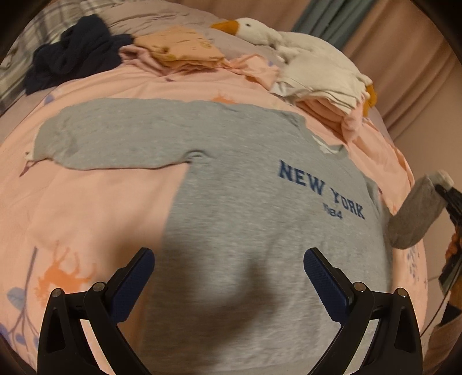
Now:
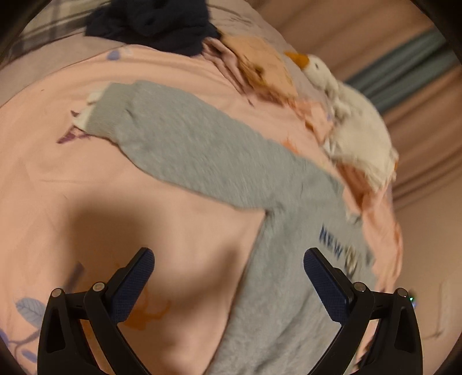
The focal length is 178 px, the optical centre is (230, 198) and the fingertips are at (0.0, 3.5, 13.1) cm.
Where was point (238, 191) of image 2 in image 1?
[149, 153]
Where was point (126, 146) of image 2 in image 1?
[56, 156]
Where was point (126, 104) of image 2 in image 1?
[52, 129]
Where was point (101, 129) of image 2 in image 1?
[41, 154]
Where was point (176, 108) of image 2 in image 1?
[92, 114]
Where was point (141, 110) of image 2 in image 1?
[62, 128]
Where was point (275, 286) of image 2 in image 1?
[206, 235]
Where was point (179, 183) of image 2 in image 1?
[95, 167]
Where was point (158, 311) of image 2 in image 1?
[87, 274]
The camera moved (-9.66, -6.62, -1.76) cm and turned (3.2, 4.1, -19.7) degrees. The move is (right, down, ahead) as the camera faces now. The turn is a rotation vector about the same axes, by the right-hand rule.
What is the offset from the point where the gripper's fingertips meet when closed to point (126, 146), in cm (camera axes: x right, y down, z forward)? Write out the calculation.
Match in image 1: (56, 156)
Lens distortion: too large to triangulate
Depth ≈ 14.1 cm
Right of the camera ≈ -9.7 cm
Down from the camera ≈ -4.9 cm
From the fingertips = (right, down, depth) − fingertips = (-9.7, -4.9, 14.1) − (0.0, 3.5, 13.1) = (-9.7, -8.4, 1.0) cm
Would closing now pinch that exact spot? no
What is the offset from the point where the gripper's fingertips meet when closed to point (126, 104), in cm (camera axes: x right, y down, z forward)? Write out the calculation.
Match in image 1: (52, 129)
Lens distortion: too large to triangulate
Depth ≈ 14.3 cm
Right of the camera ≈ -10.8 cm
Down from the camera ≈ -9.7 cm
From the fingertips = (right, down, depth) − fingertips = (-10.8, -9.7, 14.3) − (0.0, 3.5, 13.1) = (-10.8, -13.2, 1.2) cm
Would closing now pinch that exact spot? no
